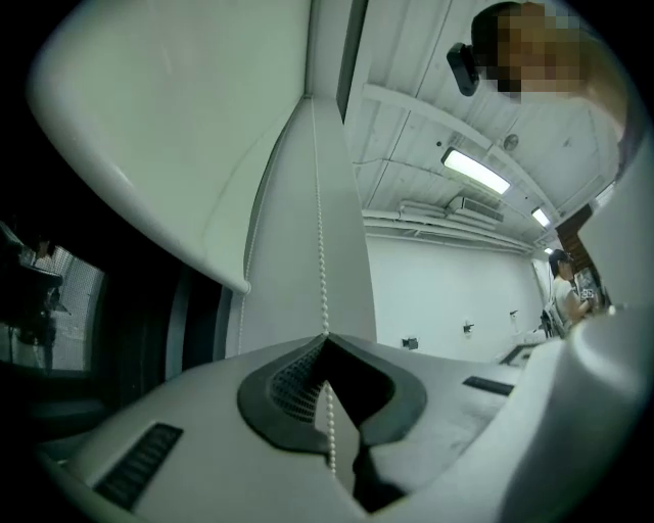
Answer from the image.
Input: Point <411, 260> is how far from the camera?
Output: 2.35 m.
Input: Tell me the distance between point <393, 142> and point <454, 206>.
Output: 1.66 m.
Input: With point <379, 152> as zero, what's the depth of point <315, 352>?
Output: -1.50 m.
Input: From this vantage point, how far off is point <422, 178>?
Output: 1.88 m.
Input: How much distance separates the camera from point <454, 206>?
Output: 2.17 m.
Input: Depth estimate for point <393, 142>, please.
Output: 1.45 m.
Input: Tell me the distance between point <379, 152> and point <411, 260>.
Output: 1.69 m.
